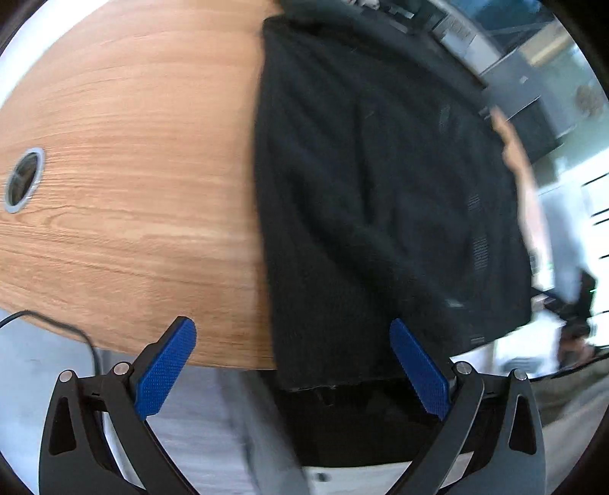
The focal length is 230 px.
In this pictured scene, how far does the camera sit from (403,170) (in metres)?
0.17

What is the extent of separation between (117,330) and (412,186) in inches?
9.62

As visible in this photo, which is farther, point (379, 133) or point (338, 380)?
point (379, 133)

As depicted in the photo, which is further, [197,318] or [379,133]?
[379,133]

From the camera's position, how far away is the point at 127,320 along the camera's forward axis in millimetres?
116

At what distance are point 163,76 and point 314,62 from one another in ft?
0.48

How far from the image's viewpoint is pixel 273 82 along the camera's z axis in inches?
6.56

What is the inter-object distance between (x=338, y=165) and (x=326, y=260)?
0.235 ft

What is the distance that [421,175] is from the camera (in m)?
0.18

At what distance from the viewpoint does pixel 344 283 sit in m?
0.14

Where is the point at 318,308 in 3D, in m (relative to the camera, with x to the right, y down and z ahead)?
(0.013, 0.032, 0.138)

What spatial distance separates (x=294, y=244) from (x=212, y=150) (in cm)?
9.1

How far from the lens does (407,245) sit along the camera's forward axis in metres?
0.16

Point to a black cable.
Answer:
(76, 331)

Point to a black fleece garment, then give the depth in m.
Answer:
(381,190), 0.164 m

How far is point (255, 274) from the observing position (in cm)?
15.2

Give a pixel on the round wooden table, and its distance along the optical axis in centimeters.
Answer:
[133,171], 12.7 centimeters

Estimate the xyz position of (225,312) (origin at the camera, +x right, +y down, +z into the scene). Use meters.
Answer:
(-0.045, 0.037, 0.141)

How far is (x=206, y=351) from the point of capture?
0.438 feet
